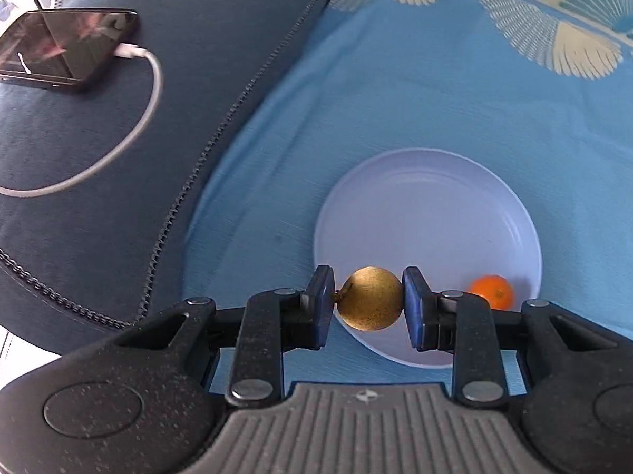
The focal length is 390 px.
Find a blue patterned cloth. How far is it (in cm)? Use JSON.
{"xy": [486, 123], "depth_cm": 41.8}
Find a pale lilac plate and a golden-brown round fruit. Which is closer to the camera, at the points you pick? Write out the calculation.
Pale lilac plate: pixel (408, 187), depth ≈ 35.8 cm
Golden-brown round fruit: pixel (371, 298), depth ≈ 12.6 cm
Compare the depths: 12.6 < 35.8
Answer: golden-brown round fruit
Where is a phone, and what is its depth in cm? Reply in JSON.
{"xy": [59, 50], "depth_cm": 20.4}
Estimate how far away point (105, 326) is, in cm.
20.7
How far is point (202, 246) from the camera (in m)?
0.321
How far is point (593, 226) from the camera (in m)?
0.365
